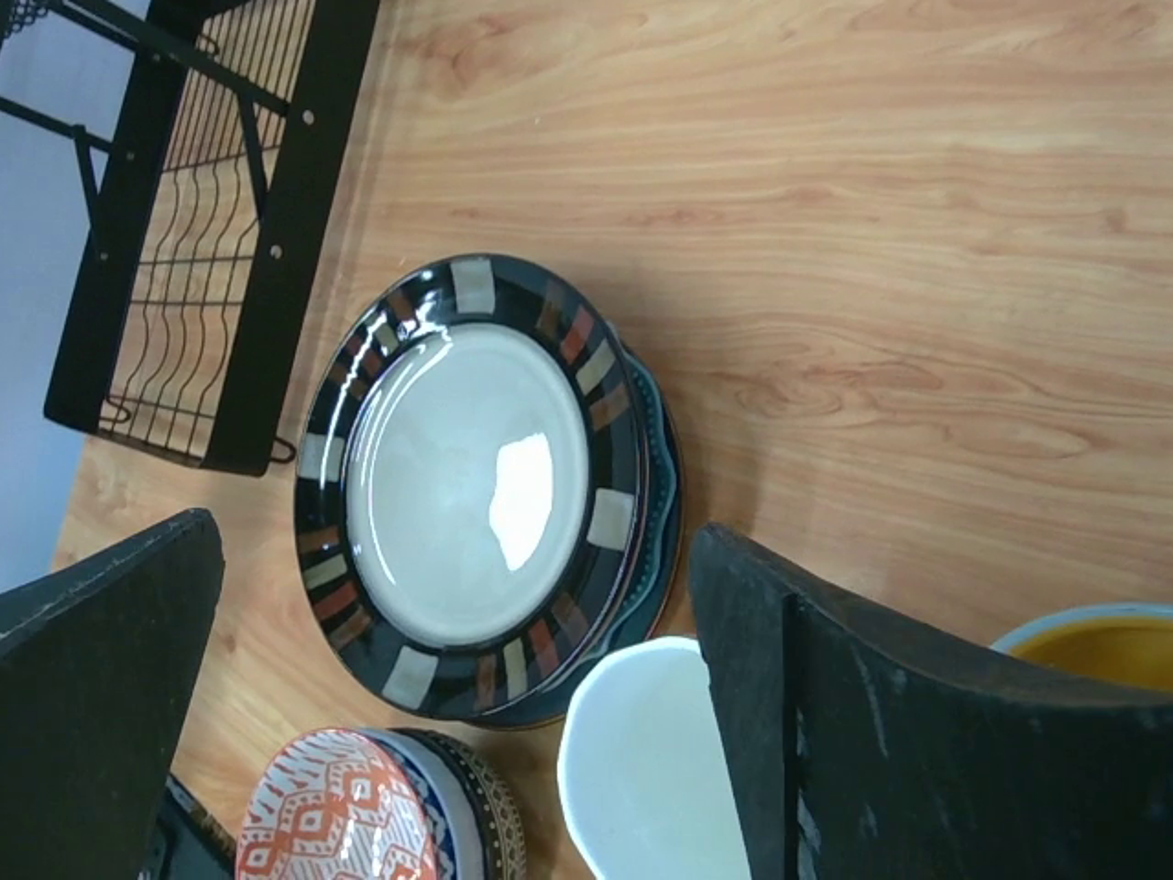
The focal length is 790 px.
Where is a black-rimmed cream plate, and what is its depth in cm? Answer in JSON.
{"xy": [471, 440], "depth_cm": 39.6}
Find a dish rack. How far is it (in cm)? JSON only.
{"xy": [197, 270], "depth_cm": 71.3}
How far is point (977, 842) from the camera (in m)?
0.062
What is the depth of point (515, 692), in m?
0.338
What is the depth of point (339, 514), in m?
0.437
